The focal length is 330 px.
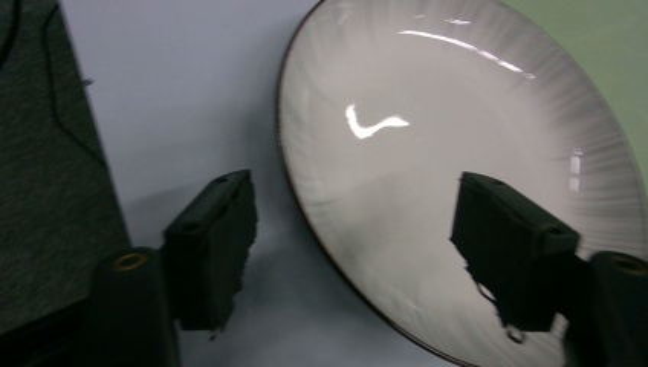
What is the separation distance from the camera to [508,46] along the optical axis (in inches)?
7.25

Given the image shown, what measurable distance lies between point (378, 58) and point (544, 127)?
0.10m

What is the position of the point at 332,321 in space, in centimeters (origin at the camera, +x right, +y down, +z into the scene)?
(0.3, 5.3, 12.6)

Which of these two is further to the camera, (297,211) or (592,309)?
(297,211)

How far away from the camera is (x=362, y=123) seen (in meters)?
0.16

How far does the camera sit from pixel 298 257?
5.16 inches

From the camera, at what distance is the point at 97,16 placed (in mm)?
138

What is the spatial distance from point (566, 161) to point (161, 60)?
0.687 ft

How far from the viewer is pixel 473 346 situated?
0.14 metres

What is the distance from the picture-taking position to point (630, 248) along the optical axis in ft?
0.56

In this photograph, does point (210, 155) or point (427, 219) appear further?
point (427, 219)

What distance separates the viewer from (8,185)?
0.63 meters

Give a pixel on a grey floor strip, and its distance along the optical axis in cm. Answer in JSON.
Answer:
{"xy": [46, 153], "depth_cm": 66.6}

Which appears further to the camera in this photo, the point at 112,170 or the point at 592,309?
the point at 112,170

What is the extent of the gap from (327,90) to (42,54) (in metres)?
0.88

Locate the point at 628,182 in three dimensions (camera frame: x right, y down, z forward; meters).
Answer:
(0.157, -0.001, 0.170)

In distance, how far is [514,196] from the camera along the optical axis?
0.08 metres

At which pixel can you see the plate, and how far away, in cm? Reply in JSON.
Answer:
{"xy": [459, 98], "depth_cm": 18.6}
